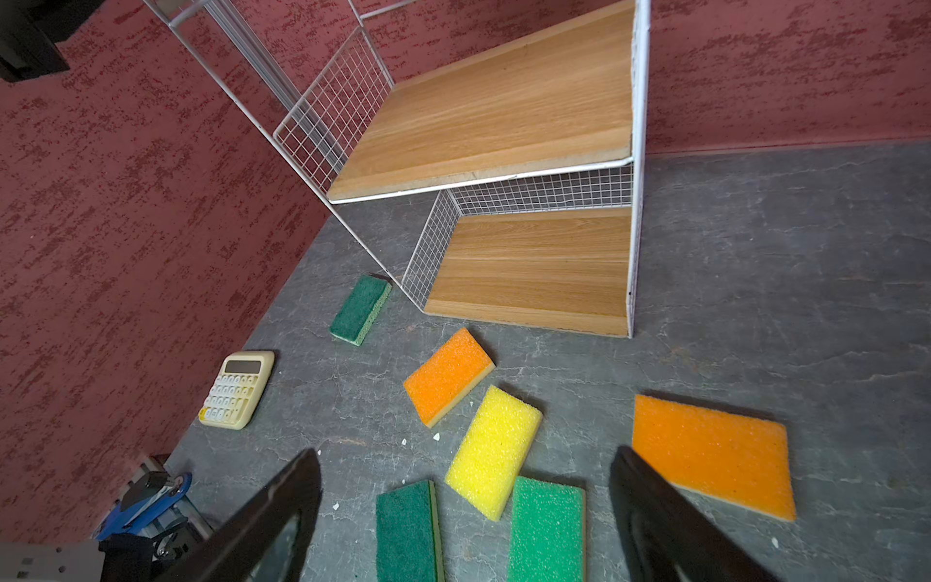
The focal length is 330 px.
Exchanging the dark green rectangular foam sponge at (409, 554) with the orange sponge at (719, 453), does the dark green rectangular foam sponge at (409, 554) travel toward the image's left or right side? Return JSON. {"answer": "right"}
Approaching the yellow sponge at (496, 443) to sweep it over to the orange sponge at (719, 453): come at it from the left or right, in camera terms? Return JSON. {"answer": "left"}
